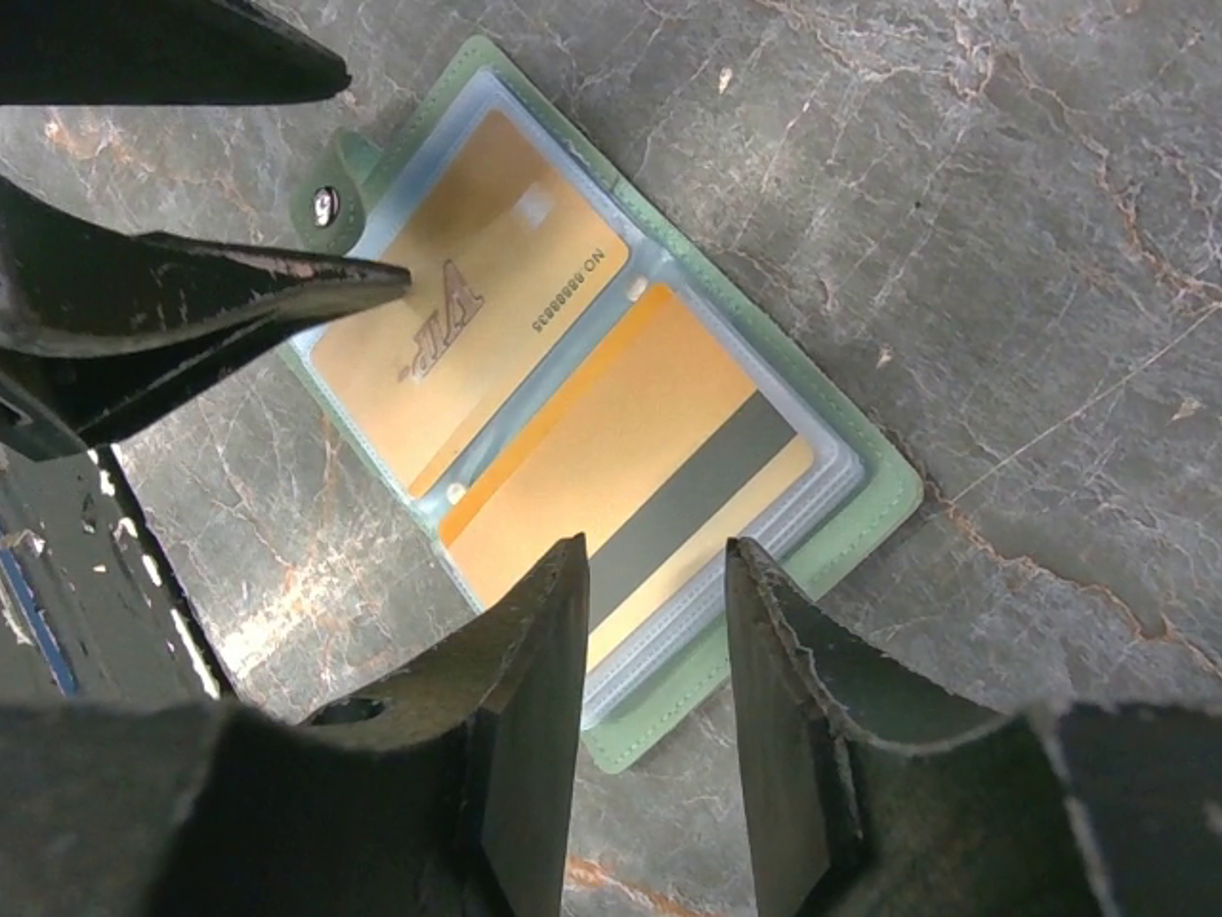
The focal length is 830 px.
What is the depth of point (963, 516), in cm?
17.3
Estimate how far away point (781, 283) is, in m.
0.18
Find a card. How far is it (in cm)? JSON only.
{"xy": [508, 247], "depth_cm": 19.8}
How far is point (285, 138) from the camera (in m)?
0.23
